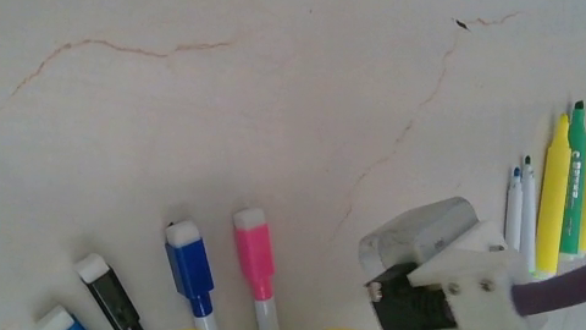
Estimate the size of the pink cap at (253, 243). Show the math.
Physical span ≈ 4.1 cm
Opposite edges: (248, 210), (262, 299)
Span in the image = sqrt((262 - 248)^2 + (299 - 210)^2) = 90 px
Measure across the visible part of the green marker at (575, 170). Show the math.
Physical span ≈ 11.9 cm
Opposite edges: (569, 254), (580, 102)
Span in the image = sqrt((580 - 569)^2 + (254 - 102)^2) = 152 px
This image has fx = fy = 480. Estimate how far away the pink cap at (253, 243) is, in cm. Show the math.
Distance from the camera = focal length * physical span / span in the image = 480 * 4.1 / 90 = 21.9 cm
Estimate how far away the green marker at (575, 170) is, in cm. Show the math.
Distance from the camera = focal length * physical span / span in the image = 480 * 11.9 / 152 = 37.6 cm
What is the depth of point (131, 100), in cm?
18.9
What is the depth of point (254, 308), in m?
0.227
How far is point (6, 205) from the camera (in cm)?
16.7
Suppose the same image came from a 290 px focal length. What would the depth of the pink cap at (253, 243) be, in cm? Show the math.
Distance from the camera = focal length * physical span / span in the image = 290 * 4.1 / 90 = 13.2 cm
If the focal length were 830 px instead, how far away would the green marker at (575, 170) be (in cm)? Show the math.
Distance from the camera = focal length * physical span / span in the image = 830 * 11.9 / 152 = 65.0 cm
